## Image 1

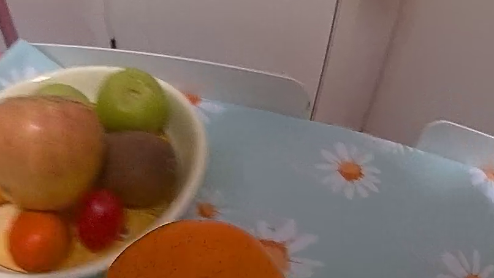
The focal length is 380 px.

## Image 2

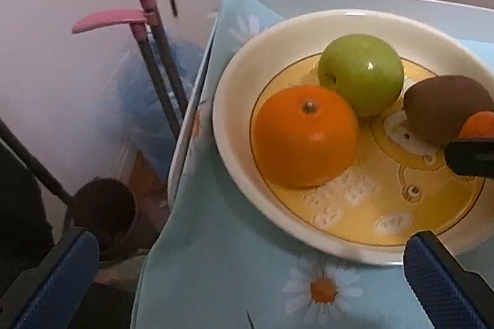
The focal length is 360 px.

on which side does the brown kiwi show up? Right.
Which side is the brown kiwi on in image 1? Left.
